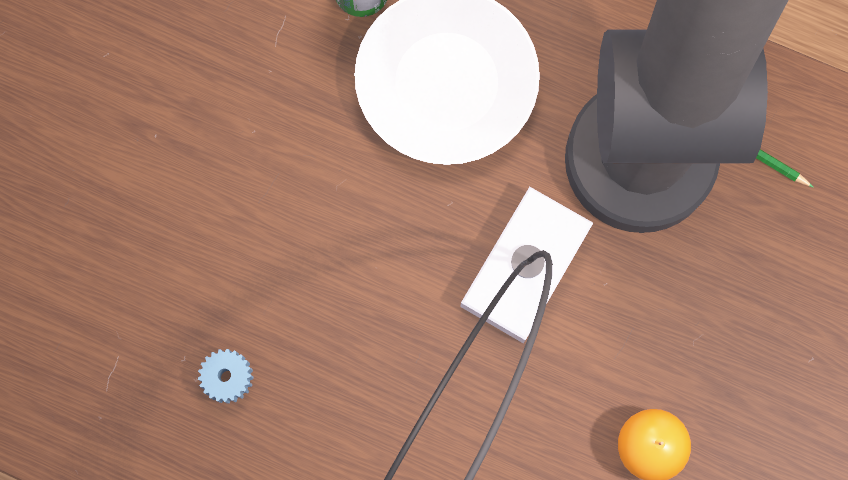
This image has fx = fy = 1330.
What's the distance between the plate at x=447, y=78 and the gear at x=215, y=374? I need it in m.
0.35 m

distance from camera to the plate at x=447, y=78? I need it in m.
1.26 m

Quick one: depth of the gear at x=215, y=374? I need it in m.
1.19 m

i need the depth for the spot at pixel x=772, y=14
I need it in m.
0.86 m

